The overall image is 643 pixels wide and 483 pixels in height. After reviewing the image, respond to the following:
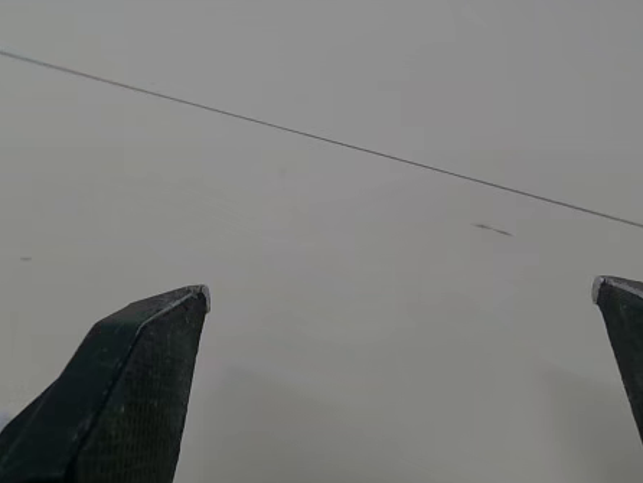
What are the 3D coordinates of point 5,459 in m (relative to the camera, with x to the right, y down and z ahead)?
(-0.032, 0.022, 0.059)

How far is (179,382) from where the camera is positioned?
88mm

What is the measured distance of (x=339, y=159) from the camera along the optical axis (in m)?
0.216

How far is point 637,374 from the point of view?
8.4cm

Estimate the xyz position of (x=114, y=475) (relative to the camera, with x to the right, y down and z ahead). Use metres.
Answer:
(-0.023, 0.026, 0.065)

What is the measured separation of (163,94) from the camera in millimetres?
260

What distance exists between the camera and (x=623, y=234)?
0.581 feet

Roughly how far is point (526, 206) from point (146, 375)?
0.498 ft

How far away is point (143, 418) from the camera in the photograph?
0.073 meters

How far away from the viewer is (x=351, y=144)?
223 millimetres

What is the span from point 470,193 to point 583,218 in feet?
0.126

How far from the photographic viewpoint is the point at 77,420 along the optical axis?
2.43 inches

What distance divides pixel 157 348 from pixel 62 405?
0.017 meters

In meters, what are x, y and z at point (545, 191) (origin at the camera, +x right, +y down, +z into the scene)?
(0.079, -0.018, 0.195)

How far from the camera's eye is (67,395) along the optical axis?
0.214 feet
